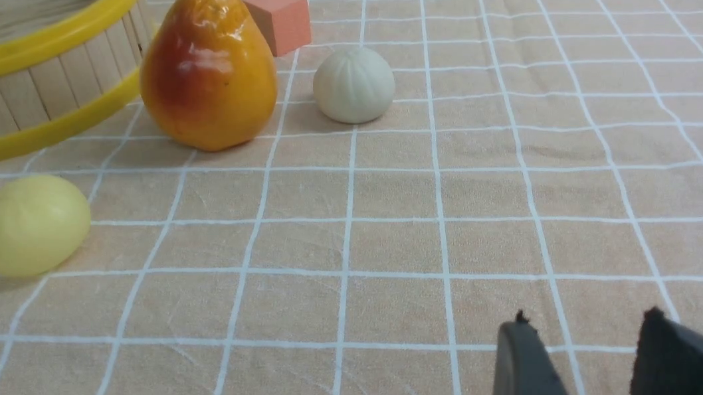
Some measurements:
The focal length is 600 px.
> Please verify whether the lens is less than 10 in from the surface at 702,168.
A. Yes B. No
B
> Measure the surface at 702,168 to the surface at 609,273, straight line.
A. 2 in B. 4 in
B
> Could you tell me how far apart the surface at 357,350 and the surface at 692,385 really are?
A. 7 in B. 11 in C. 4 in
A
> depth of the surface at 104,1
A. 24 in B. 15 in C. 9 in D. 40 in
B
